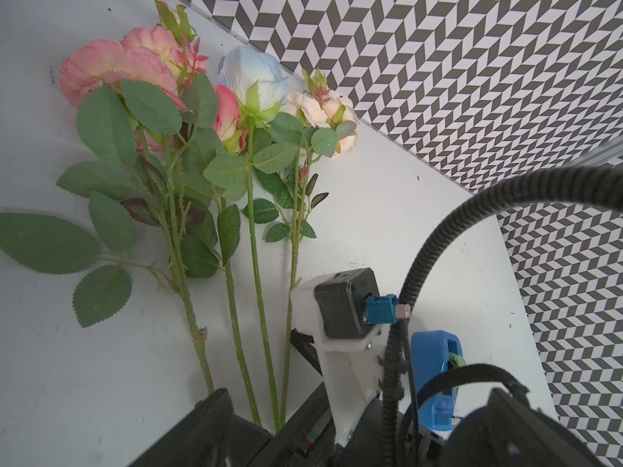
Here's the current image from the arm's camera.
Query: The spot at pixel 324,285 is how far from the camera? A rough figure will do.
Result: 15 cm
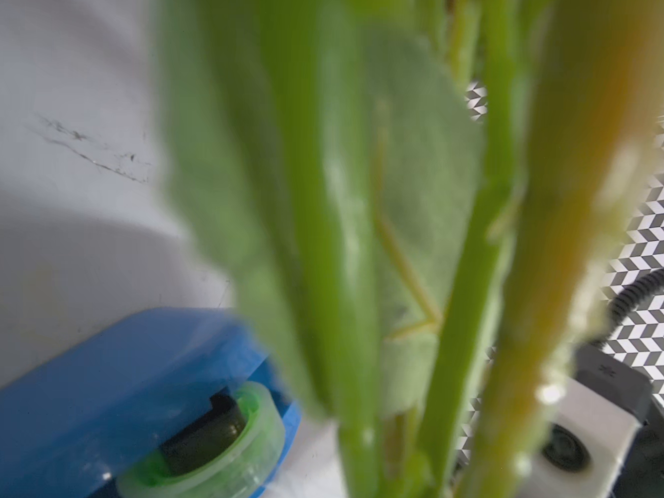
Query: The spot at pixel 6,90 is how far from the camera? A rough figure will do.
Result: 11 cm
